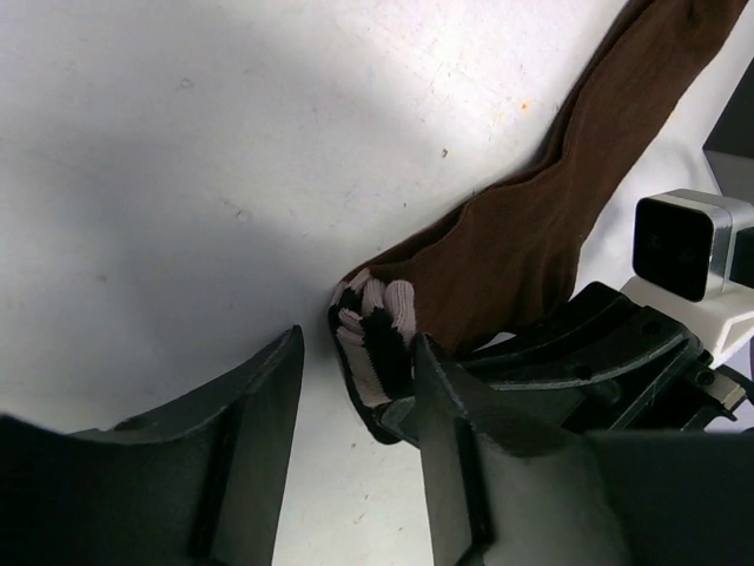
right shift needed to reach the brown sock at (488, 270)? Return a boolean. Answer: True
